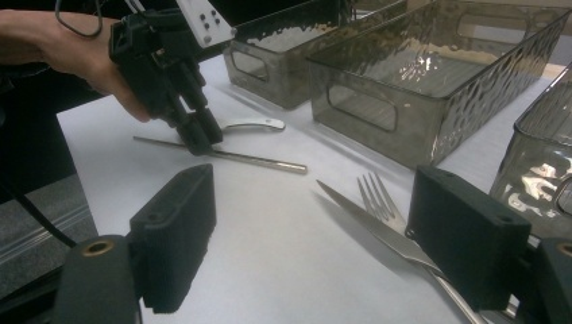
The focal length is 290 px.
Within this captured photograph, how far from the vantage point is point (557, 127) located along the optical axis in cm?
28.4

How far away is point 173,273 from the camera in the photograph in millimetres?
66

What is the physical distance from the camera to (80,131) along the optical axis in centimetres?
40.8

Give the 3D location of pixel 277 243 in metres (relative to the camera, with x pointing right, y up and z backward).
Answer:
(-0.007, -0.063, -0.227)

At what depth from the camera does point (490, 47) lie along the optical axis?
15.58 inches

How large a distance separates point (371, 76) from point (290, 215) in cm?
23.9

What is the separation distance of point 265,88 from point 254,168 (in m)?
0.14

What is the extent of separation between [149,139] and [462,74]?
0.42 metres

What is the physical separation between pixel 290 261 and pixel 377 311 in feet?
0.21

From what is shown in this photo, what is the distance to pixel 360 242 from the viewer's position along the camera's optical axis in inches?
8.59

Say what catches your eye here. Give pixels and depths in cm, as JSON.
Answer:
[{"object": "fork", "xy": [378, 196], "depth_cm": 24.9}, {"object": "knife", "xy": [370, 224], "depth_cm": 21.6}, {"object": "thin metal rod", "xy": [258, 158], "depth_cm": 30.8}, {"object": "white spoon", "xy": [252, 122], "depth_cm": 35.6}]

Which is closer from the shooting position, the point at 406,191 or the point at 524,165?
the point at 524,165

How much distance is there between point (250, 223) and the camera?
24.6cm

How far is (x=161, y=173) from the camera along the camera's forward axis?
313 millimetres

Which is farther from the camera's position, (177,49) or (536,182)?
(177,49)

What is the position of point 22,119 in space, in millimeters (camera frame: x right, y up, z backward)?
(-929, 150, -1027)

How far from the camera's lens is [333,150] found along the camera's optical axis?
306 millimetres

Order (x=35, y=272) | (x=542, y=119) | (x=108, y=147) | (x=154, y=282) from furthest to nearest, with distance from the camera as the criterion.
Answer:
(x=35, y=272)
(x=108, y=147)
(x=542, y=119)
(x=154, y=282)
